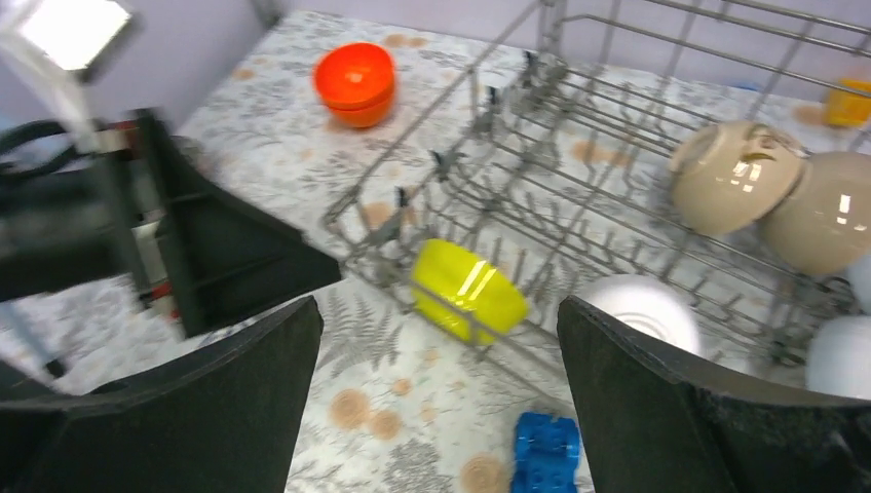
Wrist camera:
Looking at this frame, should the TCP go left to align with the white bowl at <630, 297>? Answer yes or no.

no

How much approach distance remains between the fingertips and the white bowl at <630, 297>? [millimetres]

112

